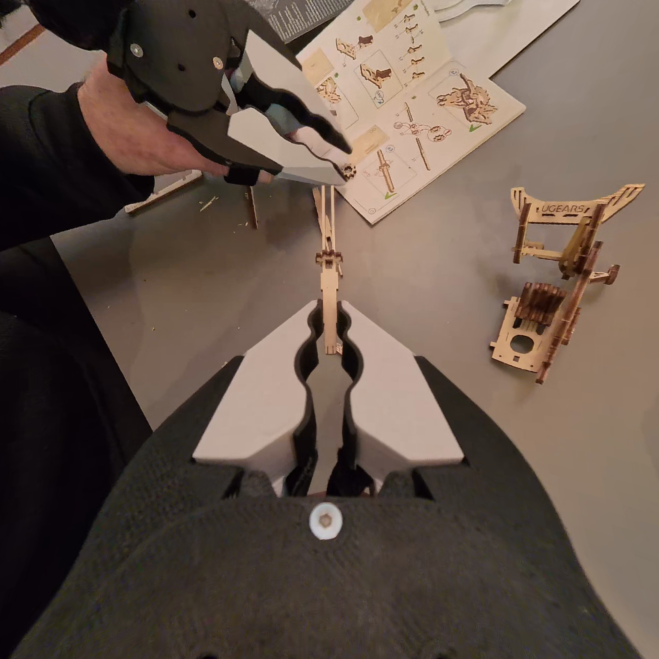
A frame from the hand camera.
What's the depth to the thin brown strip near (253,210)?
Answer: 26.0 centimetres from the camera.
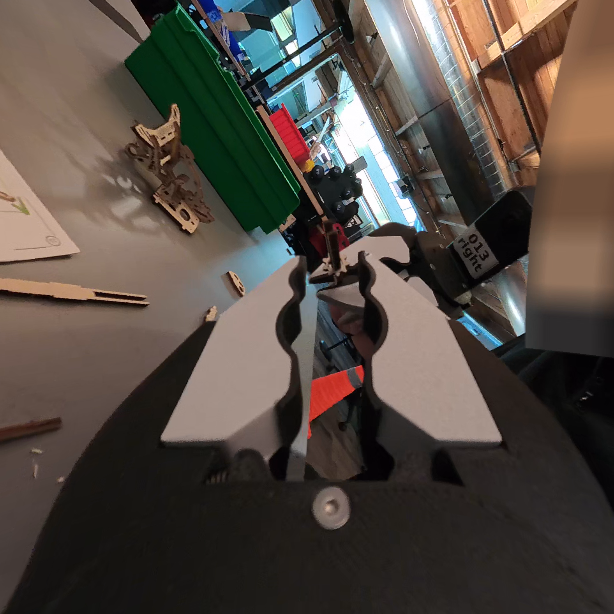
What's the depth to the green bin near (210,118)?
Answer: 43.2 centimetres from the camera.
